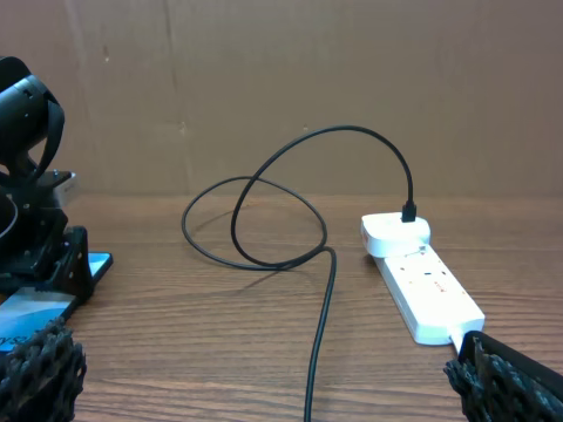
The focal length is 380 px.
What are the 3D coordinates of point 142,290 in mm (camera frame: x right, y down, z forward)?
(-152, 86, 411)

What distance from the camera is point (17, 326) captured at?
0.35 metres

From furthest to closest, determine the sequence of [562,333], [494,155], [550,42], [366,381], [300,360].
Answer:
[494,155]
[550,42]
[562,333]
[300,360]
[366,381]

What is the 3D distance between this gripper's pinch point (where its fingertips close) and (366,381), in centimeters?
23.9

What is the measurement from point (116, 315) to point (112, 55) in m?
0.39

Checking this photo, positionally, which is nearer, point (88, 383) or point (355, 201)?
point (88, 383)

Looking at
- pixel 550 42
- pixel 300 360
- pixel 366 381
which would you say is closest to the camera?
pixel 366 381

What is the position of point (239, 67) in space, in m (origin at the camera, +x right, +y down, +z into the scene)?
(-0.061, -0.209, 0.550)

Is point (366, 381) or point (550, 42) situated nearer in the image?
point (366, 381)

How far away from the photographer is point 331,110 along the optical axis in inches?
22.55

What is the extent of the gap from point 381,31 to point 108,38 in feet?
1.27

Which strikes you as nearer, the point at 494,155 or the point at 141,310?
the point at 141,310

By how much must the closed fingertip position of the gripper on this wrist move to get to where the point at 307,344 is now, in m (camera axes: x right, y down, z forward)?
(0.025, 0.083, 0.242)

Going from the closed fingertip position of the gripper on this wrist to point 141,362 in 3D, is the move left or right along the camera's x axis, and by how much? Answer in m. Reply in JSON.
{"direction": "left", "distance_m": 0.118}

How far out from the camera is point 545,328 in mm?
348

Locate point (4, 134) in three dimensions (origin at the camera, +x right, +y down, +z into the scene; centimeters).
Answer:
(-20.1, -5.6, 26.9)

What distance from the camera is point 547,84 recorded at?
21.32 inches

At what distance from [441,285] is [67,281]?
0.35 m

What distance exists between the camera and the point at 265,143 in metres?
0.60

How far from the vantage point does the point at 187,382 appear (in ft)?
0.99

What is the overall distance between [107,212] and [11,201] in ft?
0.93

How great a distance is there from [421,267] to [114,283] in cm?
33.4

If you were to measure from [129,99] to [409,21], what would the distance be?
0.42m

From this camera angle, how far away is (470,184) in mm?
614

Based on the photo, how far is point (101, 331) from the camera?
35.6cm

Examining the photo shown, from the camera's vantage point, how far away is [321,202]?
606 millimetres

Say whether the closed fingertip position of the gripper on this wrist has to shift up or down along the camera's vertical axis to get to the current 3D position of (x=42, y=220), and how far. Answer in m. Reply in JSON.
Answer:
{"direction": "up", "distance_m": 0.025}
